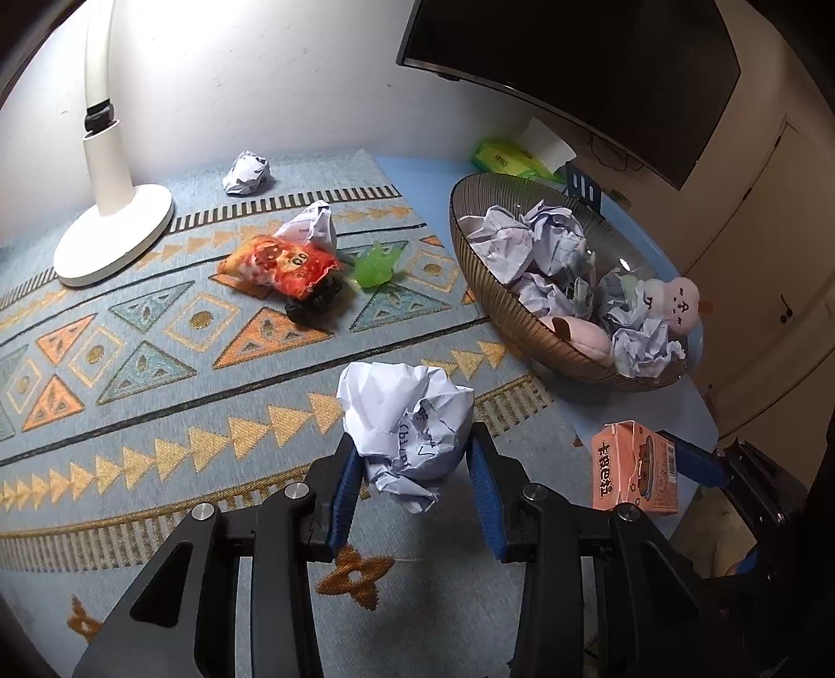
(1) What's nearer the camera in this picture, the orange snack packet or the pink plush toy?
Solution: The orange snack packet, by the look of it.
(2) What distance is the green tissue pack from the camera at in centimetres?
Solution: It's about 42.6 centimeters away.
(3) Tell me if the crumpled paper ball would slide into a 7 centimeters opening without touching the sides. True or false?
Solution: true
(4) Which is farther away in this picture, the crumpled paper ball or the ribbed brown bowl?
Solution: The ribbed brown bowl is further.
